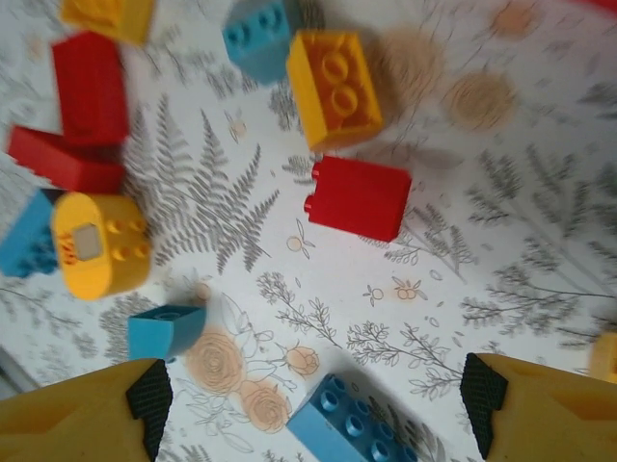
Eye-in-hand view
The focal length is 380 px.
Input: If the small blue brick located at (169, 332) is dragged toward the blue lego located at (348, 431), which side of the small blue brick located at (169, 332) leads, right or left?
Output: right
Input: To check whether a tray fits between them, you run a ruler from the small blue brick located at (169, 332) toward the blue lego located at (348, 431). Which way in the picture does it point, right or left?
Output: right
Input: Counting pixel rows from the top of the image, which of the blue lego located at (348, 431) or the small blue brick located at (169, 332) has the lower row index?
Output: the small blue brick
